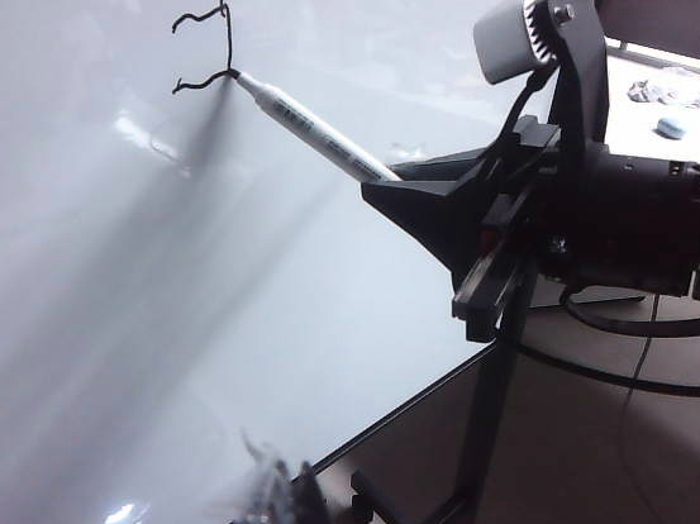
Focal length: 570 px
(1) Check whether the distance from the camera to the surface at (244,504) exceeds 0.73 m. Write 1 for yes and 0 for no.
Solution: 0
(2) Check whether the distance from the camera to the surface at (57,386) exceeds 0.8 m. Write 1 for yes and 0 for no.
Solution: 0
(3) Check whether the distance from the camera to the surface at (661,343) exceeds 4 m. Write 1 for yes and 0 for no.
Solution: 0
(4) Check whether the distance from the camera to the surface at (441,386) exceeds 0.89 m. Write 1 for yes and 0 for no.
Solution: 0
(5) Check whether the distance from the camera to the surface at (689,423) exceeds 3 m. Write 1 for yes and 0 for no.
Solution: 0
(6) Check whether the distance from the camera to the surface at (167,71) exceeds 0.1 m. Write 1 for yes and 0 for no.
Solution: 1
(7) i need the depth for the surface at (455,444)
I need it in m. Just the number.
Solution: 1.431
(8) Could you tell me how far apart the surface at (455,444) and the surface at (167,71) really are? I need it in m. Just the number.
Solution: 1.313
